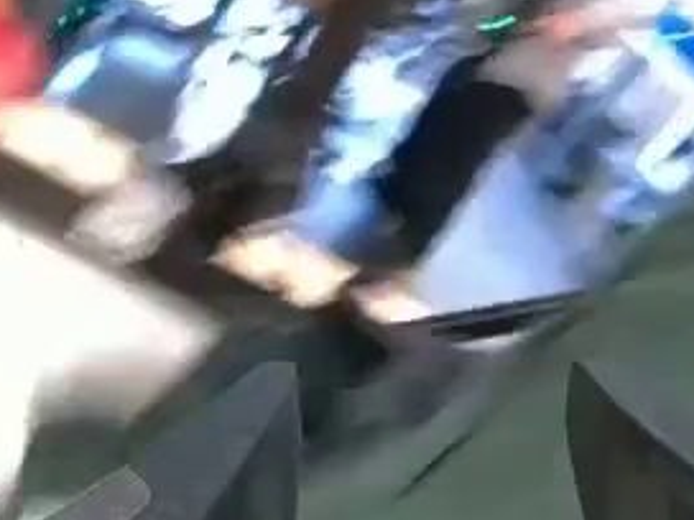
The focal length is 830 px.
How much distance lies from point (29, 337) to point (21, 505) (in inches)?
5.11

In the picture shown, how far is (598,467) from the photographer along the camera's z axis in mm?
94

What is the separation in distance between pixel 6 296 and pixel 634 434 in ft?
1.784

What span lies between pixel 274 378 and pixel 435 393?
1.455ft

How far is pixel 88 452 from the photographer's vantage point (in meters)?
0.507

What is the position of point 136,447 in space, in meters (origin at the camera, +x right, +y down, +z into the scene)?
(-0.129, 0.115, 0.510)

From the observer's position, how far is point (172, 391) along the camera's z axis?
562 millimetres

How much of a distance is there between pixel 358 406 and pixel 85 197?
0.310m

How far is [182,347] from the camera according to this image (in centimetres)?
63.0

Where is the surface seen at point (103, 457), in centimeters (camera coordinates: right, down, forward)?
(-15.0, 12.2, 51.0)

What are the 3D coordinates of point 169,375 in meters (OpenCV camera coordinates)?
(-0.128, 0.084, 0.599)

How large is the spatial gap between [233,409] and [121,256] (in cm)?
60.4

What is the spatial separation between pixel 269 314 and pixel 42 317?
0.614ft

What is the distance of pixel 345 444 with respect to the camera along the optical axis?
48.7cm

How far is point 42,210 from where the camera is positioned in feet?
2.145

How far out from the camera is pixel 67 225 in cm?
66.0

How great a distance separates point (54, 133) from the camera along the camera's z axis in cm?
70.4

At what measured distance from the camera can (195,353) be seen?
0.631m
